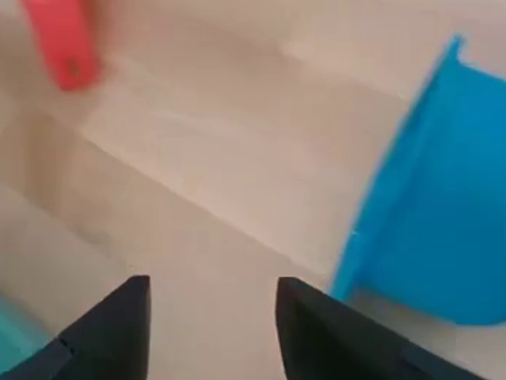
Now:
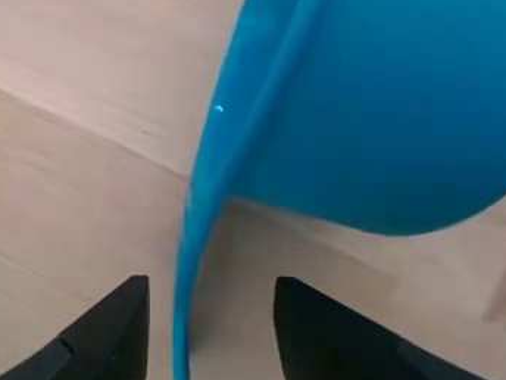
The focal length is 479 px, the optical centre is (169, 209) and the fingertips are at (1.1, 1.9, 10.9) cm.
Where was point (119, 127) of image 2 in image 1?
[290, 247]
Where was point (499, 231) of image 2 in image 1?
out of view
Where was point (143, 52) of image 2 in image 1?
[309, 200]
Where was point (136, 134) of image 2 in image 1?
[300, 252]
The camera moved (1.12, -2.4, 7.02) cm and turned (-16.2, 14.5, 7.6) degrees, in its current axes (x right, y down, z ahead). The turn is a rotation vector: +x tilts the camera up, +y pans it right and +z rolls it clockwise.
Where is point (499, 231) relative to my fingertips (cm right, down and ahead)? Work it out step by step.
Same point in image 1: out of view, so can't triangulate
Depth ≈ 13.7 cm
Right of the camera ≈ 9.6 cm
Down from the camera ≈ 0.6 cm
From the fingertips = (right, down, depth) - fingertips = (9.6, 0.6, 13.7) - (1.1, 1.9, 10.9) = (8.5, -1.3, 2.8) cm
Between the fingers? no
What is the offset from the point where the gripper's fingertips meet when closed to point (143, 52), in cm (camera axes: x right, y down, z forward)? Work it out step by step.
Same point in image 1: (309, 200)
Lens distortion: small
With the camera's turn undone = (309, 200) rotated by (16.2, -14.5, -7.6) degrees = (176, 52)
Disparity in x = 176 - 143 = 33 px
Pixels from centre = 176 - 169 = 7 px
Depth = (focal length * move right - pixels from centre * move ahead) / disparity = (479 * 1.12 - 7 * 7.02) / 33 = (536.48 - 49.14) / 33 = 487.34 / 33 = 14.8 cm
Right of the camera = (x - centre x) * depth / focal length = (143 - 169) * 14.8 / 479 = -0.8 cm
Down from the camera = (y - centre y) * depth / focal length = (52 - 209) * 14.8 / 479 = -4.9 cm
From the fingertips = (right, down, depth) - fingertips = (-0.8, -4.9, 14.8) - (1.1, 1.9, 10.9) = (-1.9, -6.8, 3.9) cm
Between the fingers? no
